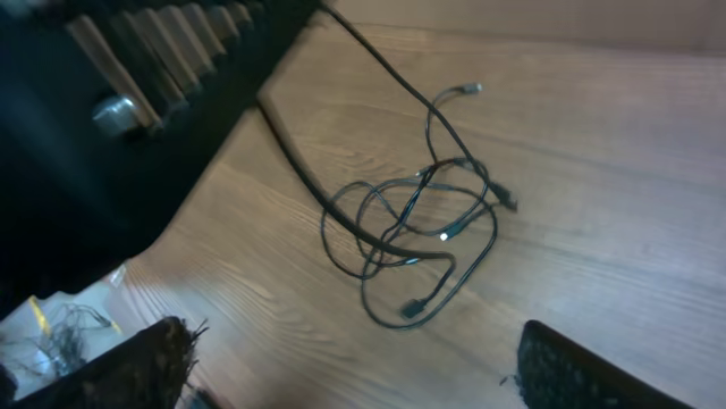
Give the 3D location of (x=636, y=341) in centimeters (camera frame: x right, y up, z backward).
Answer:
(29.2, -14.6, -38.4)

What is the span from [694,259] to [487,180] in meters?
0.236

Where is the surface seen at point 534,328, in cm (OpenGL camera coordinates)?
(4.3, -3.1, -8.9)

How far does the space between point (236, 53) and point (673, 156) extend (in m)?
0.515

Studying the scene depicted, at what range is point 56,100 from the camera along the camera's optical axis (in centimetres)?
6.0

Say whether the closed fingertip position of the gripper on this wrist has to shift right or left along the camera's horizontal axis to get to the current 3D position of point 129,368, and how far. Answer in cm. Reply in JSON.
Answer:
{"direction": "left", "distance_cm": 4.3}

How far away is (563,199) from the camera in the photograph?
1.512ft

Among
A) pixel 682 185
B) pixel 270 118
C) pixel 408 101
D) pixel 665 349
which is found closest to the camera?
pixel 665 349

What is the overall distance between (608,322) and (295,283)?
438 mm

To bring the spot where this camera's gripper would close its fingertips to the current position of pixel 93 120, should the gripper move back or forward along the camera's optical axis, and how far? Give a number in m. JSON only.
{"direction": "back", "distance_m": 0.031}

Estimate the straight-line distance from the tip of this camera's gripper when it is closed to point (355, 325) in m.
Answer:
0.471

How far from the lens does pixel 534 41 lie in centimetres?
54.8

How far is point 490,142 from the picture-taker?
53.1cm

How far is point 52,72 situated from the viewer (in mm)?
61

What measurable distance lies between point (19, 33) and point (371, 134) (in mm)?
592

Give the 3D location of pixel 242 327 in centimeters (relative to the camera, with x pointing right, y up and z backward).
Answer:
(-20.6, -21.9, -64.3)

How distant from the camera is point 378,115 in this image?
0.646 m

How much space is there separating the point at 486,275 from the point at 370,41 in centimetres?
49.2

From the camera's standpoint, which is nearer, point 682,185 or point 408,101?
point 682,185

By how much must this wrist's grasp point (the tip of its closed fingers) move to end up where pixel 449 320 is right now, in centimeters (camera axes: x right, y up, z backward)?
(11.8, -12.0, -38.6)

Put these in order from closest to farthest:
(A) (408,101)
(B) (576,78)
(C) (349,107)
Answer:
(B) (576,78) < (A) (408,101) < (C) (349,107)

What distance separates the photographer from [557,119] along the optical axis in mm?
495

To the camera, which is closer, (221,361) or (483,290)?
(483,290)

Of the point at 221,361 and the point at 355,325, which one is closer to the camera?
the point at 355,325

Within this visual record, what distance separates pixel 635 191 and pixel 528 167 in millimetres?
123

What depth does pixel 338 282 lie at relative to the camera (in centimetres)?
57.9

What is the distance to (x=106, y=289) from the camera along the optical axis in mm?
882
